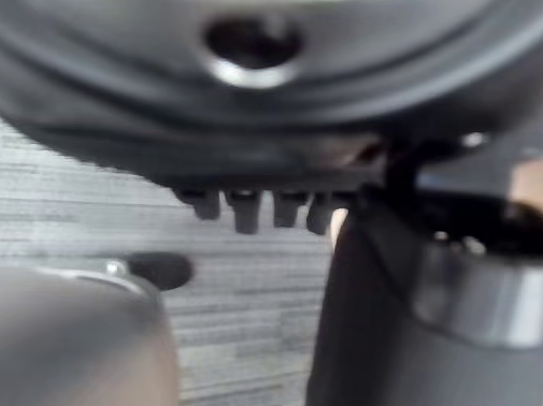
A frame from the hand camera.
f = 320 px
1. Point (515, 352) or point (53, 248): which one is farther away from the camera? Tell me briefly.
Of point (515, 352) and point (53, 248), the one sitting further away is point (53, 248).
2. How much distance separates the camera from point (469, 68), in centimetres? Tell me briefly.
The distance between the lens and point (469, 68) is 4.5 cm.
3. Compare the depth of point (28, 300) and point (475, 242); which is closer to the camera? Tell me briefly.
Comparing how far point (28, 300) and point (475, 242) are from the camera, the nearer is point (475, 242).
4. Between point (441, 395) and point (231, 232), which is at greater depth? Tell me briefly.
Between point (231, 232) and point (441, 395), the one that lies farther from the camera is point (231, 232).
